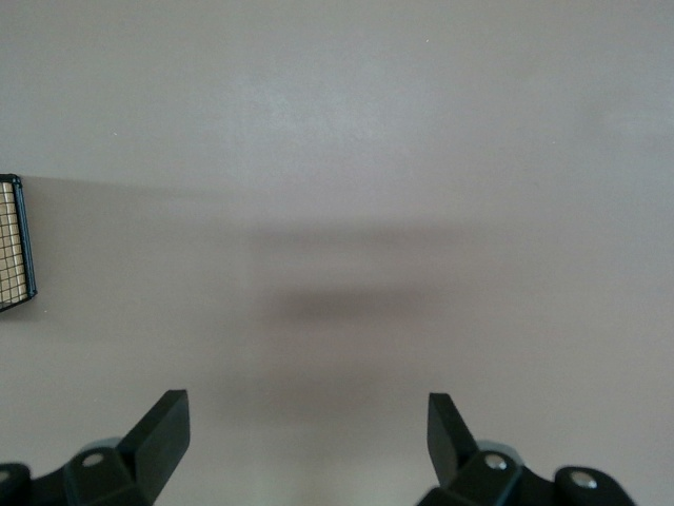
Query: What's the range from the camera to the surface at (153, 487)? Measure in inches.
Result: Roughly 4.7in.
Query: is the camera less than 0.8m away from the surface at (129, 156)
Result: yes
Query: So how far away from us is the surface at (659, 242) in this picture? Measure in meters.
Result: Roughly 0.535m.
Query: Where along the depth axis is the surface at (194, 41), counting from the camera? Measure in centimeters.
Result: Around 47.5cm.
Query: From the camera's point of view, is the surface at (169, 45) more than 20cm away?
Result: yes
